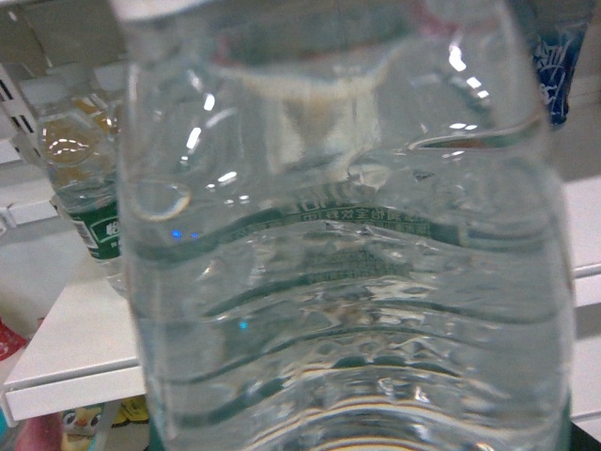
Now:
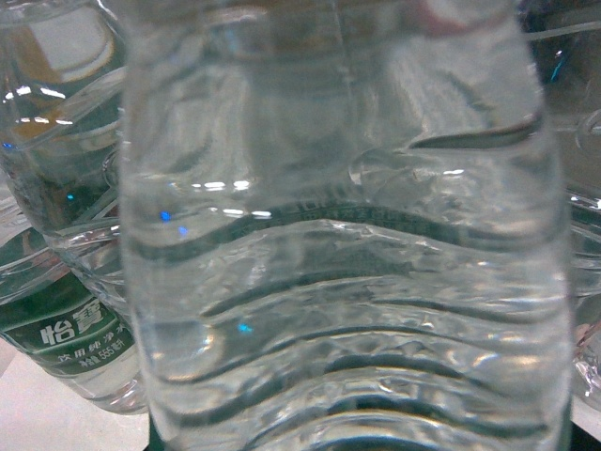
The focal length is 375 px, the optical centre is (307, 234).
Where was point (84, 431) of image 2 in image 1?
[105, 321]
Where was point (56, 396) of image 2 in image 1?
[84, 314]
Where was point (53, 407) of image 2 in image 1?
[83, 317]
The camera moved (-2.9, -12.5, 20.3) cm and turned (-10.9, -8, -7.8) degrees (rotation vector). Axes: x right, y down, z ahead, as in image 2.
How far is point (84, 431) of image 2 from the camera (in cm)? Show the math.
Match in image 1: (105, 321)
Lens distortion: small
Corrected for the turn = (105, 321) rotated by (10.9, 8, 7.8) degrees = (167, 223)
Disparity in y = 223 - 431 = -208 px
Pixels from centre = 223 - 234 = -11 px
Depth = (focal length * move down - pixels from centre * move ahead) / disparity = (375 * (-12.5) - (-11) * 20.3) / (-208) = (-4687.5 - (-223.3)) / (-208) = -4464.2 / (-208) = 21.5 cm
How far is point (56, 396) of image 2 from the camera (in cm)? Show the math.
Match in image 1: (84, 314)
Lens distortion: small
Corrected for the turn = (84, 314) rotated by (10.9, 8, 7.8) degrees = (149, 214)
Disparity in y = 214 - 396 = -182 px
Pixels from centre = 214 - 234 = -20 px
Depth = (focal length * move down - pixels from centre * move ahead) / disparity = (375 * (-12.5) - (-20) * 20.3) / (-182) = (-4687.5 - (-406)) / (-182) = -4281.5 / (-182) = 23.5 cm
